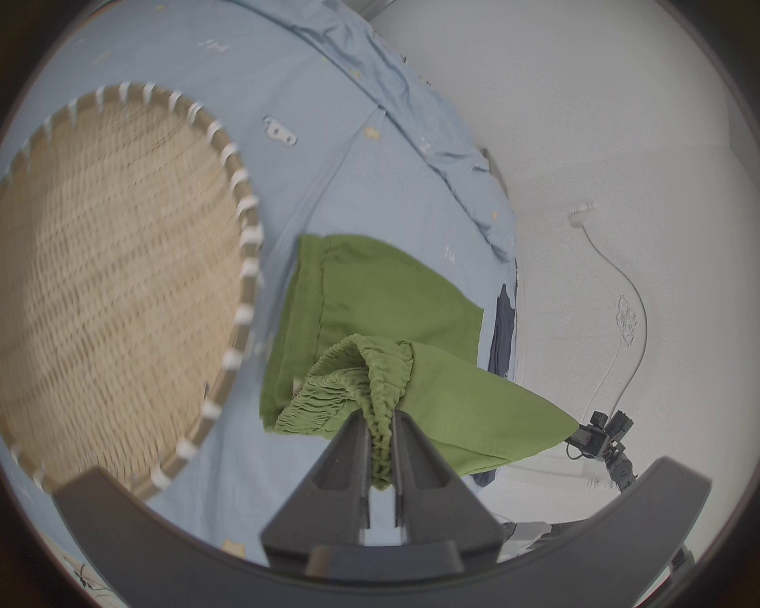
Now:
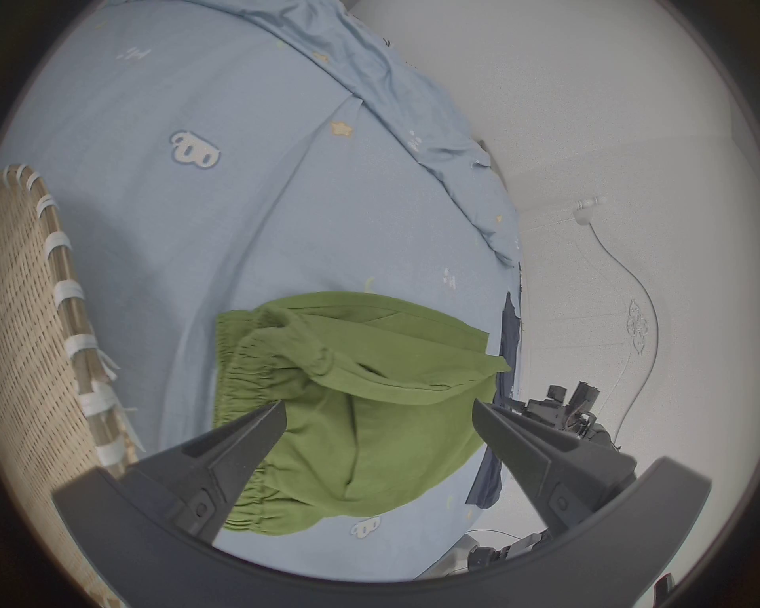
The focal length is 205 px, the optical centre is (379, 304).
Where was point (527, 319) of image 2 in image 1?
[522, 312]
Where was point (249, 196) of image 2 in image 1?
[318, 169]
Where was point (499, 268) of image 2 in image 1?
[495, 260]
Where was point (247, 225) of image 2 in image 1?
[317, 186]
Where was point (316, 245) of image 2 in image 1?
[358, 208]
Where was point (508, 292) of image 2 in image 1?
[504, 284]
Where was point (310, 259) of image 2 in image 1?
[354, 216]
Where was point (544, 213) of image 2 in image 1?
[541, 216]
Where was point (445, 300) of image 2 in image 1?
[446, 270]
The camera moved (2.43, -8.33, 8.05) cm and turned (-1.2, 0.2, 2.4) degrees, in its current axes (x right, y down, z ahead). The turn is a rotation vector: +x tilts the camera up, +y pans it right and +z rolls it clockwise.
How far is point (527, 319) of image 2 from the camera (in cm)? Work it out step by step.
In image 1: (522, 312)
Lens distortion: too large to triangulate
Depth by eye ≈ 87.8 cm
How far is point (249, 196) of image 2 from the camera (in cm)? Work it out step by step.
In image 1: (318, 169)
Lens distortion: too large to triangulate
Depth by eye ≈ 14.6 cm
